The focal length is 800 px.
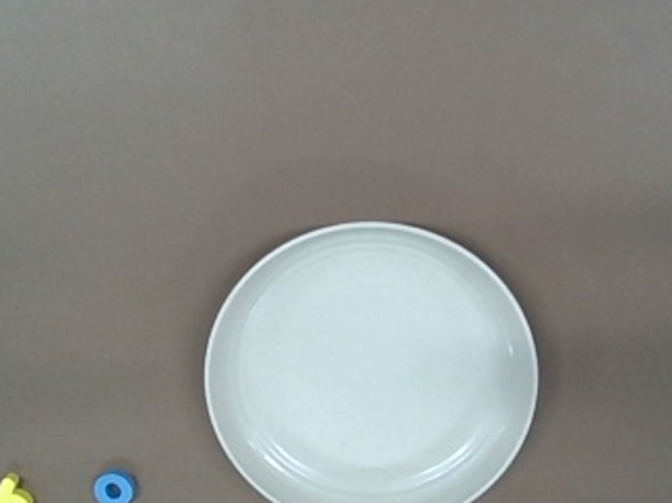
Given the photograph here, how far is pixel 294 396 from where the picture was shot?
0.497 metres

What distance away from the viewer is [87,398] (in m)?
0.510

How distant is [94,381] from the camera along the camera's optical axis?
0.507m

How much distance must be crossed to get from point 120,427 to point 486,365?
0.773ft

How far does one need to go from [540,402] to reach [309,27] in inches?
10.38

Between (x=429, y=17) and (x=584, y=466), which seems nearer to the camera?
(x=429, y=17)

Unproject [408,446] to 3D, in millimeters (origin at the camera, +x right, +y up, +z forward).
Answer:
(46, -123, 500)

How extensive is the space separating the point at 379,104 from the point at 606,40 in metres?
0.130

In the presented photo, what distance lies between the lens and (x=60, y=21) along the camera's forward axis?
45.7 cm

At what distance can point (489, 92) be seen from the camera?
17.76 inches

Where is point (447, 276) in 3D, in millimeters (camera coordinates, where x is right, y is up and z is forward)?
(66, -15, 469)

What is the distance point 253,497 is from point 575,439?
212mm

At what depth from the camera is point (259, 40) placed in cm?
45.2

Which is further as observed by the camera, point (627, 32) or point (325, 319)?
point (325, 319)

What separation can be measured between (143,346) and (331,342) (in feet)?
0.385

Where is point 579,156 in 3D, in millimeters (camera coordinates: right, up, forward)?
(140, 54, 456)

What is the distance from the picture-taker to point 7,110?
1.541 feet

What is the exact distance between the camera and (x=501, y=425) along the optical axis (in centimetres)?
48.3

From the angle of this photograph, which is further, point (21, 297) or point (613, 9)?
point (21, 297)

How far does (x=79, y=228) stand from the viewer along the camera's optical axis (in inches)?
19.04

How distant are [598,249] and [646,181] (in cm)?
4.7
